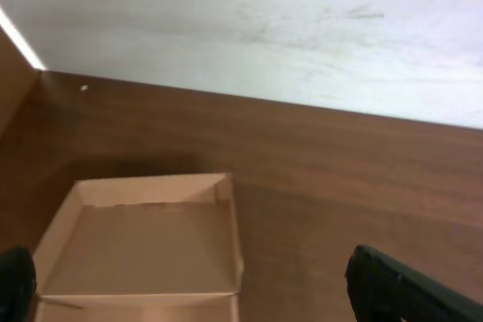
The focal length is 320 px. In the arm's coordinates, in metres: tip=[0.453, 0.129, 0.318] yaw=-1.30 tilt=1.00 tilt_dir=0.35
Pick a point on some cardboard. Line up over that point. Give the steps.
Cardboard: pixel (139, 257)
Spot straight below the gripper: (228, 319)
Error right in the picture ≈ -0.094 m
Error up in the picture ≈ 0.059 m
Picture right, in the arm's axes = (cos(yaw), sin(yaw)) = (cos(-1.30), sin(-1.30)) = (0.267, -0.964)
Picture up, in the arm's axes = (-sin(yaw), cos(yaw)) = (0.964, 0.267)
Move = error right · picture right + error up · picture up = -0.094 · (0.267, -0.964) + 0.059 · (0.964, 0.267) = (0.032, 0.106) m
Goal = tip + move = (0.453, 0.129) + (0.032, 0.106) = (0.485, 0.235) m
Length of the move = √(0.032² + 0.106²) = 0.111 m
Lined up before the move (within 0.02 m)? 0.111 ≥ 0.02, so no
